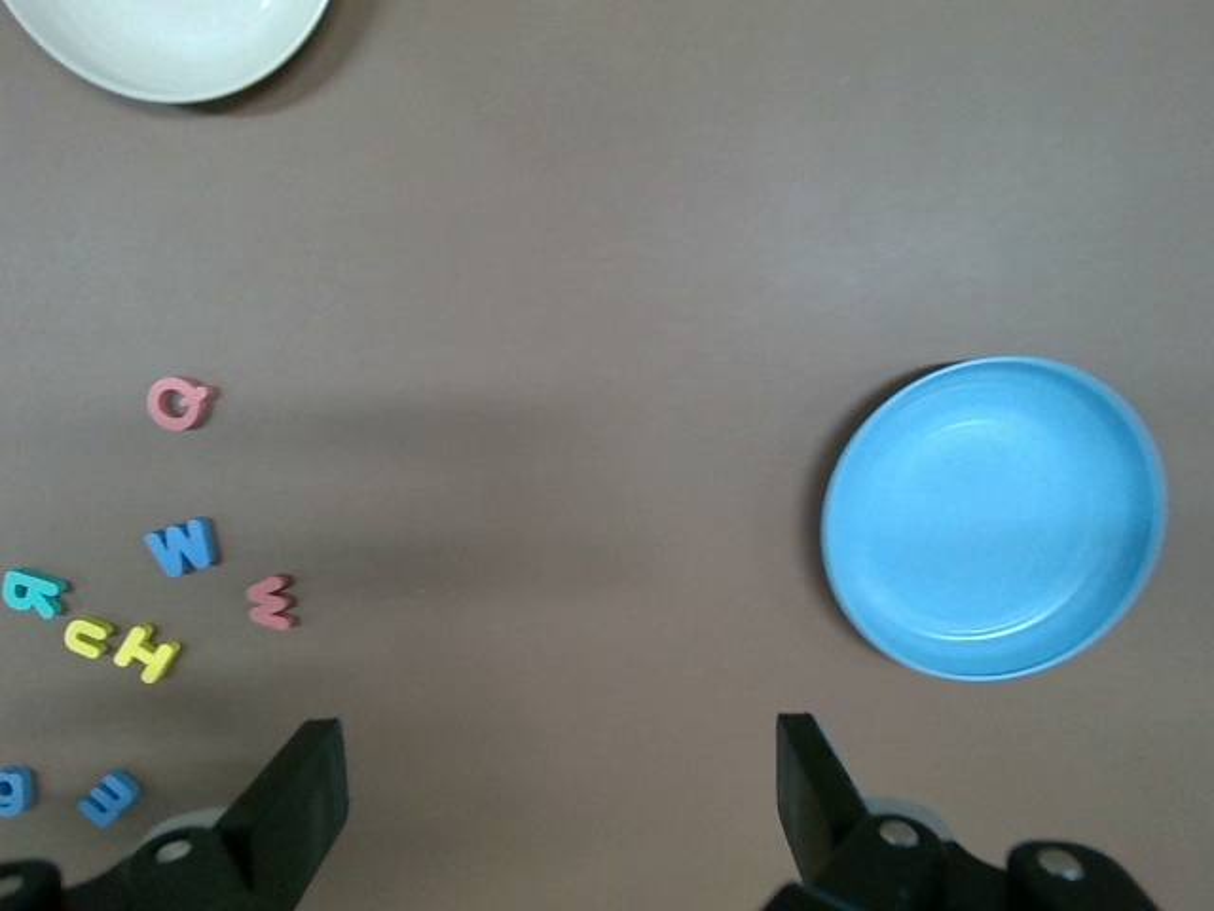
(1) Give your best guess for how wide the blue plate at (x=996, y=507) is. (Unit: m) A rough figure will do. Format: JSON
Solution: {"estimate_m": 0.20}
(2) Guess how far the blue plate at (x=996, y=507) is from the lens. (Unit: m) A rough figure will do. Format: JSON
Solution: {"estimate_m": 0.45}
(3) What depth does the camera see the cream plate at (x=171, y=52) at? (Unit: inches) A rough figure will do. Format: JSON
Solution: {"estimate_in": 16}
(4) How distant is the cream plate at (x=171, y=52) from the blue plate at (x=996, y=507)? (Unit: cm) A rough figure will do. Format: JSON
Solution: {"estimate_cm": 55}
